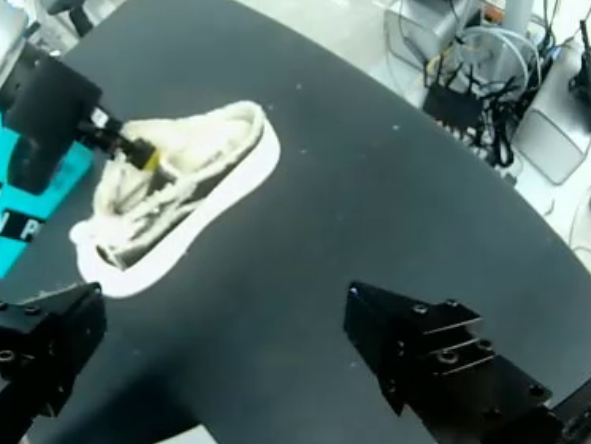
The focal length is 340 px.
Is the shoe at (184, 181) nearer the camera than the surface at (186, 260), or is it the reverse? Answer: the shoe at (184, 181)
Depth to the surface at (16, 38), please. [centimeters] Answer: 14.3 centimeters
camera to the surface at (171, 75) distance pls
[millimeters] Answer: 436 millimeters
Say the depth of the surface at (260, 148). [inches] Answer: 12.4 inches
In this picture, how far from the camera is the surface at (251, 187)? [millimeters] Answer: 335 millimeters
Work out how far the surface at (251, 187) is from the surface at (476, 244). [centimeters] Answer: 22.8 centimeters
